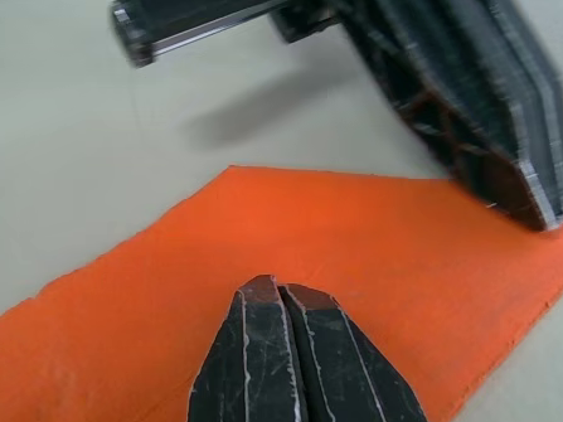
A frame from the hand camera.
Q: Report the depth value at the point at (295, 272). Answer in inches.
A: 4.4 in
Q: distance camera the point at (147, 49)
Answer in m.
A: 0.108 m
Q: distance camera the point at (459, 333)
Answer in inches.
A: 3.9 in
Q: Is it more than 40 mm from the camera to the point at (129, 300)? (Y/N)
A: Y
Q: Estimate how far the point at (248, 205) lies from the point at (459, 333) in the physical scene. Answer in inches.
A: 2.2 in
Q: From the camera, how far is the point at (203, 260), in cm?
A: 11.5 cm
